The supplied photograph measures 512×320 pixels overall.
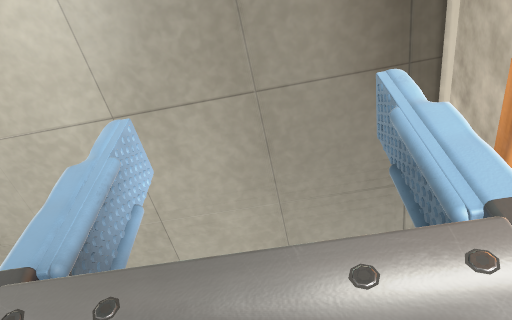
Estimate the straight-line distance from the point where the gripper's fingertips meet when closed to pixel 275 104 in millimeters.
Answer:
1409

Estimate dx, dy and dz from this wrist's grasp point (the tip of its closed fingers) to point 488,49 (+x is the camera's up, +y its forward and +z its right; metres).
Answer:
(0.304, 0.939, 0.668)

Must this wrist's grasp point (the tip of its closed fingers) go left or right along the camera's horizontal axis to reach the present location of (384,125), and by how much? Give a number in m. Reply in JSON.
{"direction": "right", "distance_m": 0.047}

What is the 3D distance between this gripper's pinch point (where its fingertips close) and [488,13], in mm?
1184

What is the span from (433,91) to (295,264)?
5.381ft

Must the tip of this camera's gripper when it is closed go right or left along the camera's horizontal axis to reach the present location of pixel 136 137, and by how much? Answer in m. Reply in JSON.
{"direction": "left", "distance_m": 0.047}

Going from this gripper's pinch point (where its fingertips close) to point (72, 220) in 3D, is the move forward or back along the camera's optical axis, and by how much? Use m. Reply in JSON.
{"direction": "back", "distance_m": 0.050}

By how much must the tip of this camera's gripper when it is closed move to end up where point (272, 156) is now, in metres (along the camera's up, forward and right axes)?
(0.002, 1.538, 0.074)

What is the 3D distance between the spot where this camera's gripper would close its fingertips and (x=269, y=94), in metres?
1.39

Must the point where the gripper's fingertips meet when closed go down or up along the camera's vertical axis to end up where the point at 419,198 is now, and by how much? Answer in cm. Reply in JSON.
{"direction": "down", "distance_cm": 2.5}

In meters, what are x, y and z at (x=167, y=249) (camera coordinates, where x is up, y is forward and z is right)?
(-0.478, 2.029, -0.472)

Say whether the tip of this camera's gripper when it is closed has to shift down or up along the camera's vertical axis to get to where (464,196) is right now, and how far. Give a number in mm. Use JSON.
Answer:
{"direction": "down", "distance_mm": 21}

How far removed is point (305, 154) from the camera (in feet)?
5.53

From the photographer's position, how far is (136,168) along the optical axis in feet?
0.48

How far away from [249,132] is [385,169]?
651mm

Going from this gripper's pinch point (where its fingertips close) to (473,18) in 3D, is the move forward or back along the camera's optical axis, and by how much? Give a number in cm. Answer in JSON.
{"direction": "forward", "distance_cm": 99.2}

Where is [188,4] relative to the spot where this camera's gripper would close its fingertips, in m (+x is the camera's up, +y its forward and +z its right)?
(0.526, 1.167, -0.234)

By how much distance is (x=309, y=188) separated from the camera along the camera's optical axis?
5.899 ft

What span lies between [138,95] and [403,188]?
59.45 inches

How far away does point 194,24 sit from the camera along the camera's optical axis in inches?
53.50
